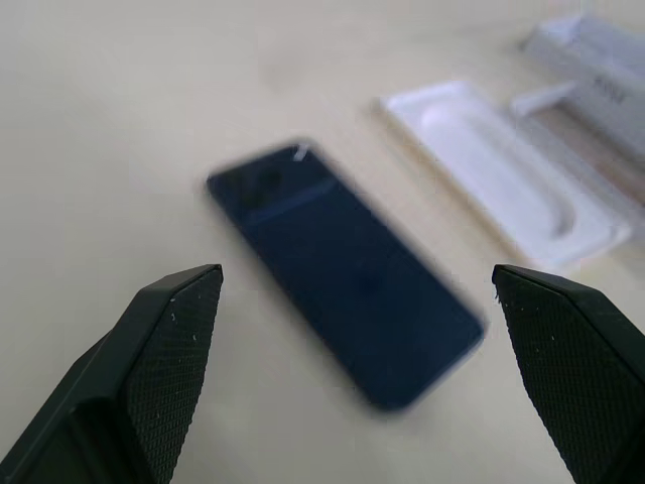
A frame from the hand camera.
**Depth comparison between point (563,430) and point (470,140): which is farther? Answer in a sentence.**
Point (470,140) lies farther out.

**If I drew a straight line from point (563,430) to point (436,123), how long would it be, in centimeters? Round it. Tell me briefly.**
Around 25cm.

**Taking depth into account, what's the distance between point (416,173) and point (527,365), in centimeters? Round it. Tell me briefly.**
Estimated: 18cm.

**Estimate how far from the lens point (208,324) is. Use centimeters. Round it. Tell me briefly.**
Looks like 9cm.

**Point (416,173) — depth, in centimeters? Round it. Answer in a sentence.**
The depth is 25cm.

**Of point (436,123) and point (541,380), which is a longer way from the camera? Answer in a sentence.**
I'd go with point (436,123).

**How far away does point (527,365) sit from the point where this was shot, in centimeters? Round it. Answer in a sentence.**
It's about 9cm away.

